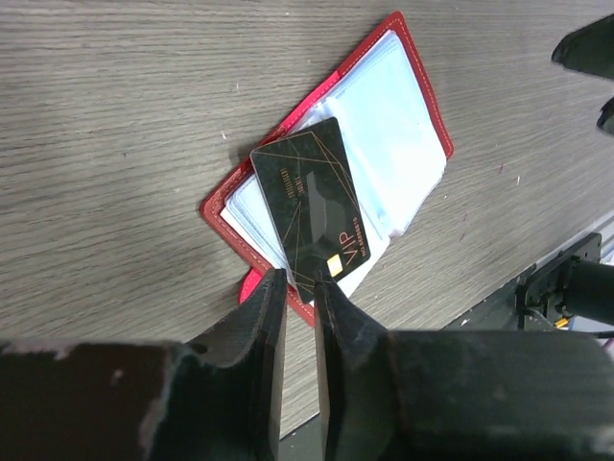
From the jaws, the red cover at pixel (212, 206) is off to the left as seen in the photo.
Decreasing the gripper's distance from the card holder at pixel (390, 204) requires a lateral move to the right.
